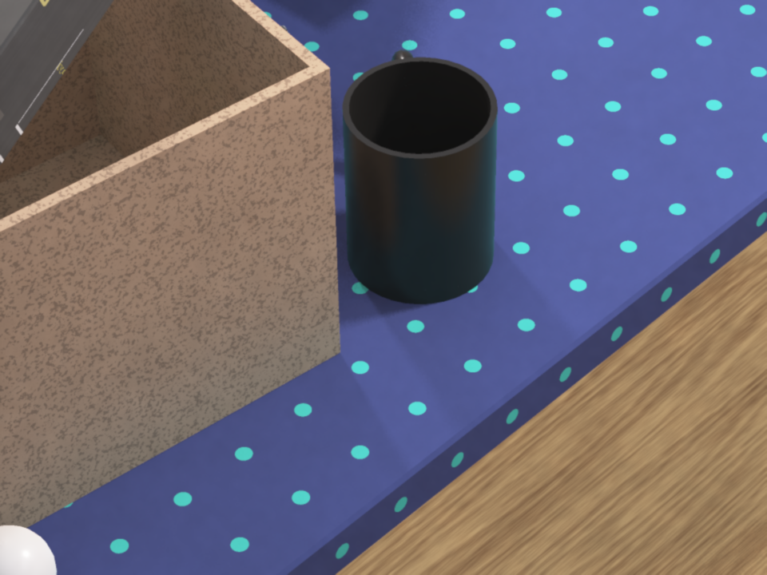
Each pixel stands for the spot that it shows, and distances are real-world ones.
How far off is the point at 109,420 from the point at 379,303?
16.2 cm

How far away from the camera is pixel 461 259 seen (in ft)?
3.711

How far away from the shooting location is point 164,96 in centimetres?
114.0

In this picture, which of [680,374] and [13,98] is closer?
[13,98]

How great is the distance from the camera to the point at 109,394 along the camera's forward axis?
1034 mm

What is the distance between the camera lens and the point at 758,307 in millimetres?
2187

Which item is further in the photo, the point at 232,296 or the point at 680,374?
the point at 680,374

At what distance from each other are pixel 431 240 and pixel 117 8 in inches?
7.25

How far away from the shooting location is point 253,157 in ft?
3.295

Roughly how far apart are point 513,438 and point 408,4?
0.830 m

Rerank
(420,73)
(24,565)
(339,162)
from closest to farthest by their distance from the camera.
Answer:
(24,565) → (420,73) → (339,162)

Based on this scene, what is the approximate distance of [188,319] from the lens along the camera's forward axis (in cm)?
103.8

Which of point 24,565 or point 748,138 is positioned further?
point 748,138

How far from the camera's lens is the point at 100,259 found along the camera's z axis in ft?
3.217

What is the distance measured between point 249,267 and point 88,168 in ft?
0.639

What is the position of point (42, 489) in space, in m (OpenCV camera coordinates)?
(-0.146, 0.087, 1.043)

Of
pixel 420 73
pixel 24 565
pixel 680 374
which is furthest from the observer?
pixel 680 374

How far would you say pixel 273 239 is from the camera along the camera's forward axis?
1043mm

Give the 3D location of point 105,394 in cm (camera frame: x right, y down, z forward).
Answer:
(-11.8, 4.6, 103.2)

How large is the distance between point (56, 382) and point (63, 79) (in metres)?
0.231

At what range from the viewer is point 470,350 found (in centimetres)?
112.3

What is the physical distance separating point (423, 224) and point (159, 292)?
14.8 cm

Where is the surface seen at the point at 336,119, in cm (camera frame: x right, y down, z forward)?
(-2.4, -8.6, 123.9)
